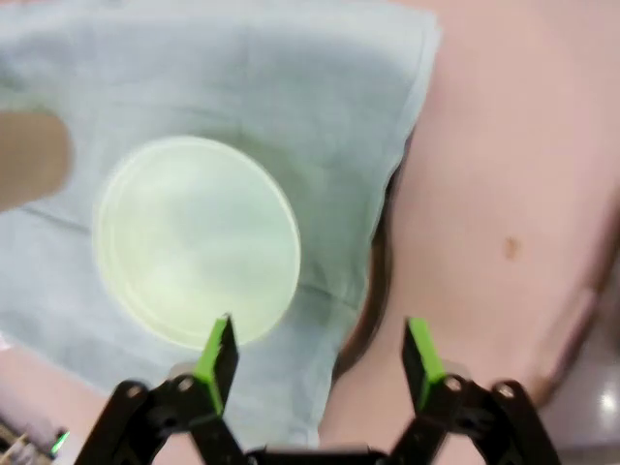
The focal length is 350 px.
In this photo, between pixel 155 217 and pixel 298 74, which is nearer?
pixel 298 74

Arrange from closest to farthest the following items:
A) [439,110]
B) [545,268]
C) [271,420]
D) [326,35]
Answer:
[326,35]
[439,110]
[545,268]
[271,420]

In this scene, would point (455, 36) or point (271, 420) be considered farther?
point (271, 420)

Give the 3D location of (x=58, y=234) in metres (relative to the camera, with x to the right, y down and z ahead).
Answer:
(-0.206, -0.004, 0.231)

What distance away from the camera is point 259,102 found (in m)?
0.187

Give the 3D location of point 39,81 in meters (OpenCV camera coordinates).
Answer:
(-0.218, -0.125, 0.196)

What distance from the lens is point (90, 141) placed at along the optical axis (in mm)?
208

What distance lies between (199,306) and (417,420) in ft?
0.517

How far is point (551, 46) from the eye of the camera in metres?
0.167

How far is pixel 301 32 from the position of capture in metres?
0.164

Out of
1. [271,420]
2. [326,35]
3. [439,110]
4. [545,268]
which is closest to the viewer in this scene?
[326,35]

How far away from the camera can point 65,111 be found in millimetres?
203

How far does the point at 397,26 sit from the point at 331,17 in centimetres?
3.6

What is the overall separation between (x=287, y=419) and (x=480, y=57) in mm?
278

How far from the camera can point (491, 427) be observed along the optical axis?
0.087 m

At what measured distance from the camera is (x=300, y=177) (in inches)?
7.78

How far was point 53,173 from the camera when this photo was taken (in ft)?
0.633

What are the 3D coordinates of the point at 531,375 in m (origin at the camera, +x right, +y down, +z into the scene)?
(0.177, 0.111, 0.235)

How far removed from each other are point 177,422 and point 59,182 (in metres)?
0.213

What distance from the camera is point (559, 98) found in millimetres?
177

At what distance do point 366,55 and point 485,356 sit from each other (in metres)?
0.220

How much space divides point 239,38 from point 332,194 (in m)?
0.103

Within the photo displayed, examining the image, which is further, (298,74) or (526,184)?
(526,184)
